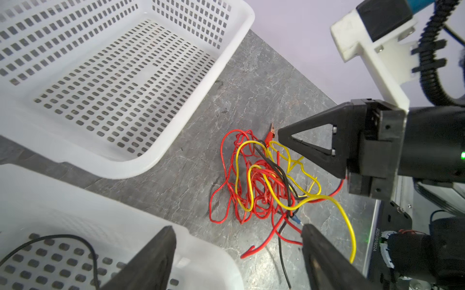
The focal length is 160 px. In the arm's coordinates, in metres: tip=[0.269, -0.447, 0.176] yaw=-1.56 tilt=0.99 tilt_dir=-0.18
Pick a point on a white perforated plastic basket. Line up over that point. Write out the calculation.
White perforated plastic basket: at (110, 68)
Where the gripper would land: (202, 237)
Error right in the image ≈ -0.179 m
Error up in the image ≈ 0.238 m
Image right, in the arm's axes = (cos(yaw), sin(yaw)) = (cos(-1.56), sin(-1.56)) = (0.011, -1.000)
Image up, in the arm's axes = (-sin(yaw), cos(yaw)) = (1.000, 0.011)
Move = error right · image right + error up · image up = -0.179 · (0.011, -1.000) + 0.238 · (1.000, 0.011) = (0.236, 0.182) m
Goal = tip + move = (0.269, -0.447) + (0.236, 0.182) = (0.505, -0.265) m
Length of the move = √(0.236² + 0.182²) = 0.298 m
Lined up to begin with (within 0.02 m)? 0.298 ≥ 0.02, so no
